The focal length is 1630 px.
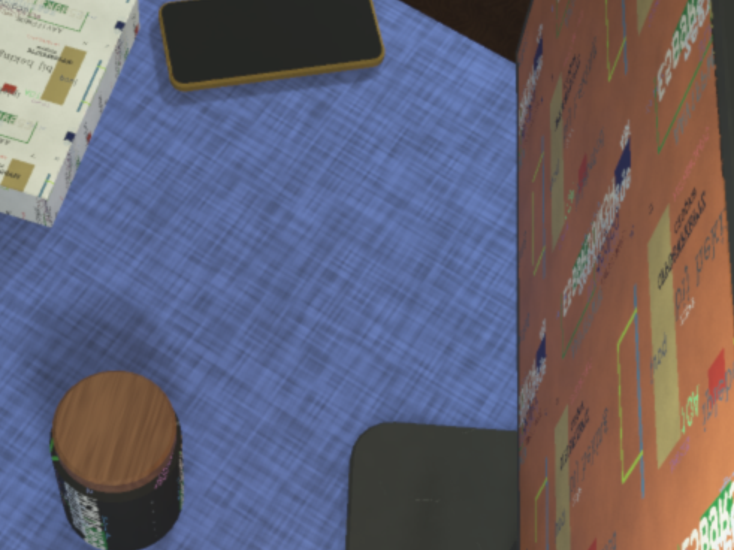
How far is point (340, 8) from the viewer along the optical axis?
3.638 ft

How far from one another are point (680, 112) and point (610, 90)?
0.409 ft

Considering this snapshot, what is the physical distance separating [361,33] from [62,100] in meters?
0.211

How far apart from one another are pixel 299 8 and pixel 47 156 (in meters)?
0.214

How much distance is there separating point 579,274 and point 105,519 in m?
0.309

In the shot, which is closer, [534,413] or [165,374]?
[534,413]

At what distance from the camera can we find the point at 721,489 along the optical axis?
47.7 centimetres

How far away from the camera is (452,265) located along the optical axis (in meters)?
1.034

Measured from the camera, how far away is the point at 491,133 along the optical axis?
1082 millimetres

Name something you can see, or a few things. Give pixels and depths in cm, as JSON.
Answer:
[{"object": "jar", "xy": [118, 461], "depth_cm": 83.7}, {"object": "phone", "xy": [269, 35], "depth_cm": 109.4}, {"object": "box", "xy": [26, 93], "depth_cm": 102.2}]

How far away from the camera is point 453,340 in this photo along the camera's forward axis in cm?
101.0

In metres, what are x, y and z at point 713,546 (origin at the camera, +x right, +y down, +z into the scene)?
(0.101, 0.079, 0.480)

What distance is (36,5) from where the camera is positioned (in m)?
1.054

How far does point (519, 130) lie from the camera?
0.933 metres

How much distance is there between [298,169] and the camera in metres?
1.057

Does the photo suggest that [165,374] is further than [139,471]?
Yes

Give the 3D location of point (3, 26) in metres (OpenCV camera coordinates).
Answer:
(-0.235, -0.161, 1.044)
